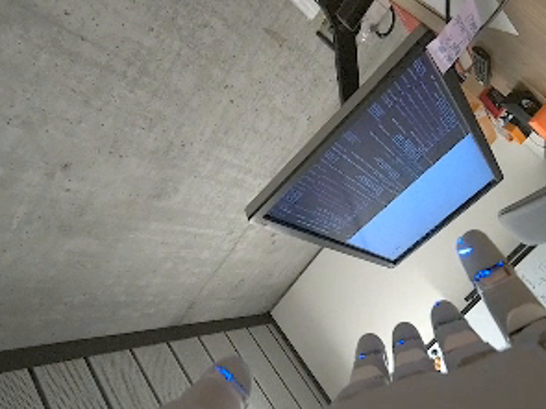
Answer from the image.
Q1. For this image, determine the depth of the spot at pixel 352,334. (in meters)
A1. 2.336 m

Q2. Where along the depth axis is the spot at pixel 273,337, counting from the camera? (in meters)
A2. 2.501 m

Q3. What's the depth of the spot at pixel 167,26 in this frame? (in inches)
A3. 43.5 in

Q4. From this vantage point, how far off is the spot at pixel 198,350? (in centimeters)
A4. 204.8 cm

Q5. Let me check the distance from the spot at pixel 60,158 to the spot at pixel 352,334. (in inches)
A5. 69.1 in

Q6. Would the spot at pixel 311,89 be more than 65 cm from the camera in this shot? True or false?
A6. True

